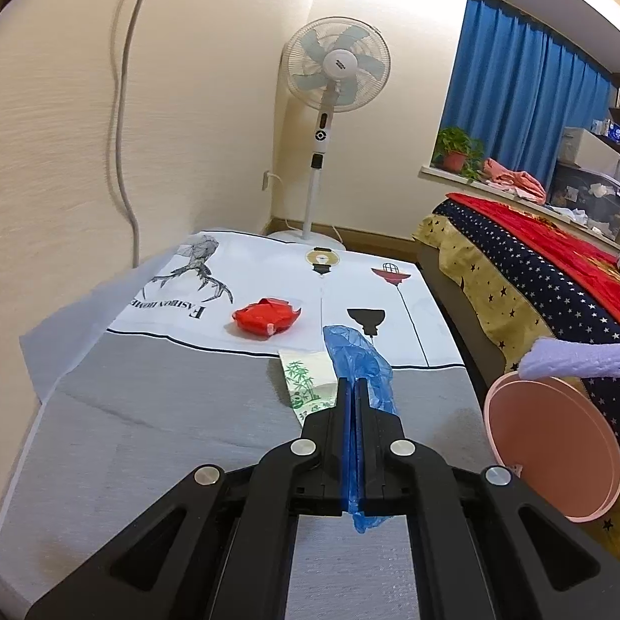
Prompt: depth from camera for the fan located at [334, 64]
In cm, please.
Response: 88.0cm

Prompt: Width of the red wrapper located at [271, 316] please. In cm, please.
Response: 6.8cm

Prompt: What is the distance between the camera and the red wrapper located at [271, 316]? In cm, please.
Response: 36.4cm

